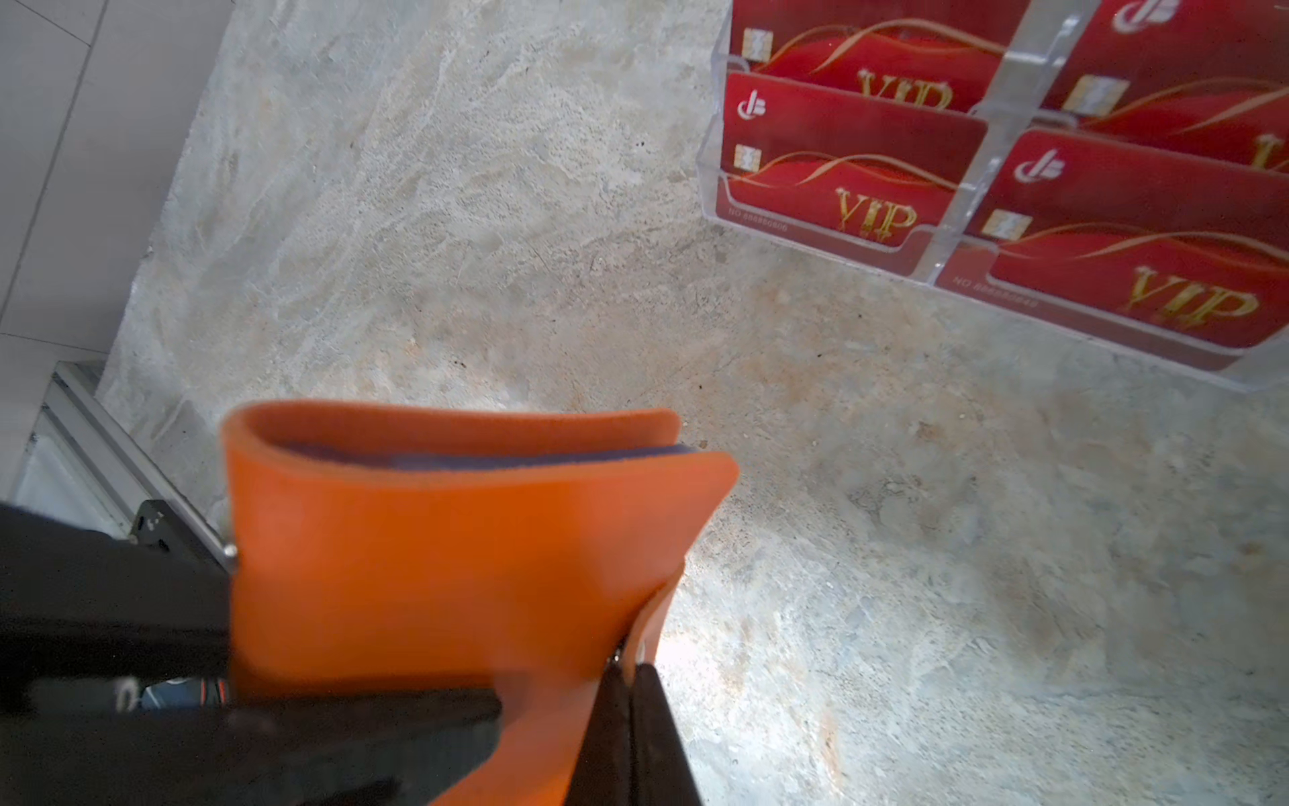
Prompt: how long the red credit card at 852,163 in real life
In centimetres, please. Format: JSON
Response: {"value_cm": 8.5}

